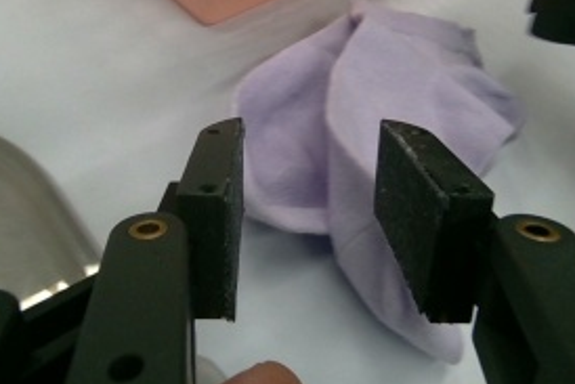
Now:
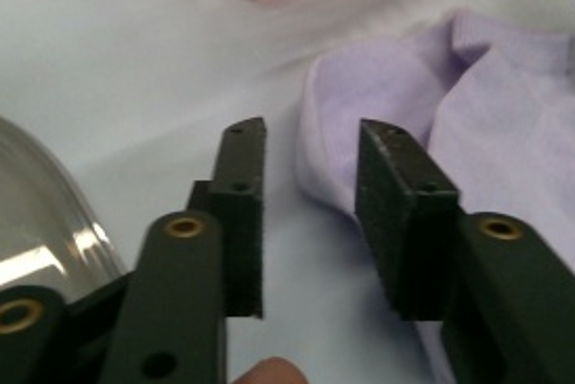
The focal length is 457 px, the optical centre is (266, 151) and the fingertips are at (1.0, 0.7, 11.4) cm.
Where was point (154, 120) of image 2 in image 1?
[127, 134]
